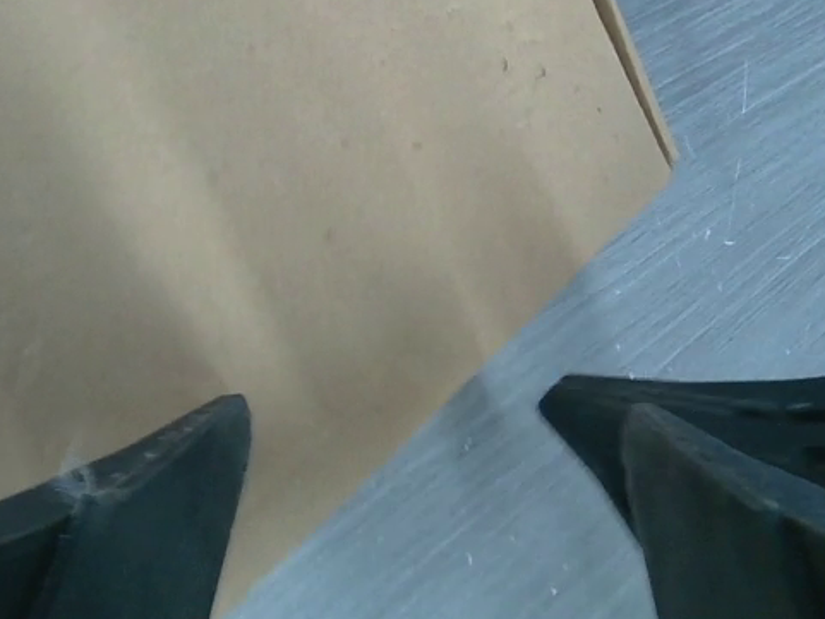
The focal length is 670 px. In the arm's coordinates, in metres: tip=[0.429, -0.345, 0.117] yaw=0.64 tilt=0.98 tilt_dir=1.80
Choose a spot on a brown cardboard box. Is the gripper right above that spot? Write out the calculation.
Brown cardboard box: pixel (277, 160)
Going straight down, the gripper lands at: (370, 392)
Offset right in the image ≈ -0.025 m
Offset up in the image ≈ 0.056 m
Image right, in the arm's axes = (cos(yaw), sin(yaw)) = (cos(0.64), sin(0.64)) = (0.802, 0.597)
Image up, in the arm's axes = (-sin(yaw), cos(yaw)) = (-0.597, 0.802)
Move = offset right * image right + offset up * image up = -0.025 * (0.802, 0.597) + 0.056 * (-0.597, 0.802) = (-0.053, 0.030) m
Goal = tip + move = (0.429, -0.345) + (-0.053, 0.030) = (0.376, -0.315) m
Distance to move = sqrt((-0.053)^2 + 0.030^2) = 0.061 m
Lined up (within 0.02 m)? 0.061 >= 0.02, so no
